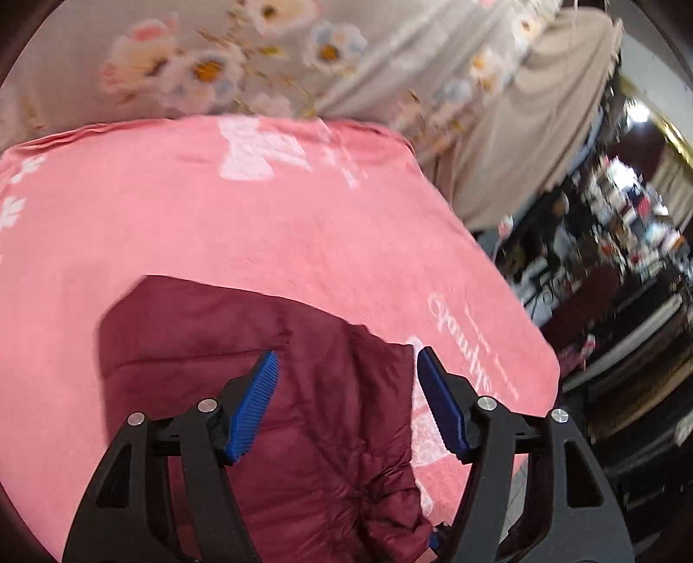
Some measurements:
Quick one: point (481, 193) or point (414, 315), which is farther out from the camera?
point (481, 193)
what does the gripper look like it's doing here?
It seems to be handling or folding a dark red garment.
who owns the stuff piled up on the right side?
can't tell from the photo
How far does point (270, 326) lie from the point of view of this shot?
28.4 centimetres
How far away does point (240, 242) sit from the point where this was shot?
36.4 centimetres
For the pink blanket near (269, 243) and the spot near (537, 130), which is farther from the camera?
the spot near (537, 130)
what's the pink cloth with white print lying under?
a dark red garment
